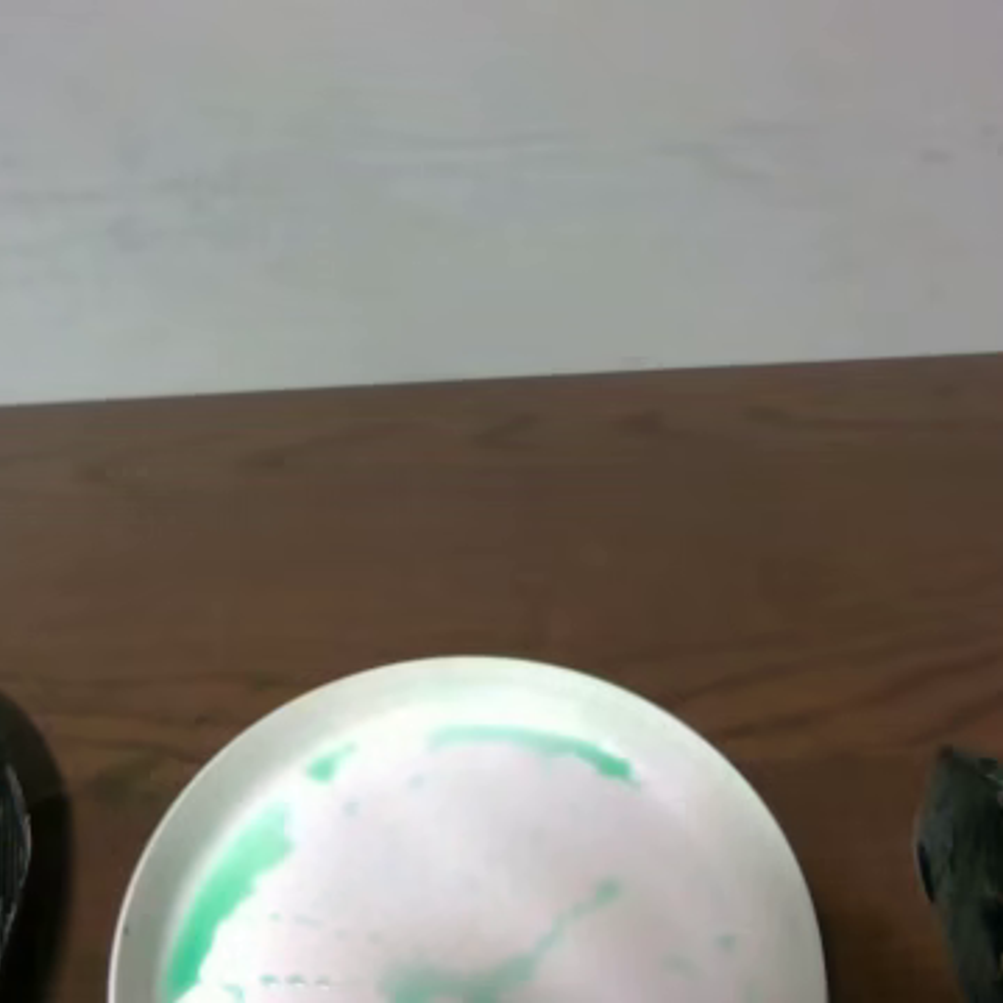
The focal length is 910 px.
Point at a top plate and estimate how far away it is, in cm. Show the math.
Pixel: (472, 834)
Edges: (157, 830), (778, 830)
Apparent size = 778 - 157 = 621 px
True size: about 18.3 cm
Depth = focal length * true size / apparent size = 910 * 18.3 / 621 = 26.8 cm
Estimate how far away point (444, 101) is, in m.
0.535
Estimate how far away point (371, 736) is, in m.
0.308
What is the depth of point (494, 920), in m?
0.260
